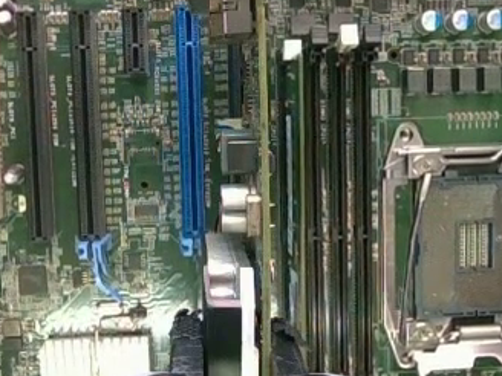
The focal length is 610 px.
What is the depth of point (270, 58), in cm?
24.1
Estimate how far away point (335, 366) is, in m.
0.25
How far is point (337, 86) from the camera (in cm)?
23.9
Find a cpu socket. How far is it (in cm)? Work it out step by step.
Pixel: (473, 271)
Opposite edges: (472, 145), (477, 358)
Size in the image = sqrt((477 - 472)^2 + (358 - 145)^2) = 213 px
Real size ≈ 8.7 cm
Distance = focal length * real size / size in the image = 610 * 8.7 / 213 = 24.9 cm
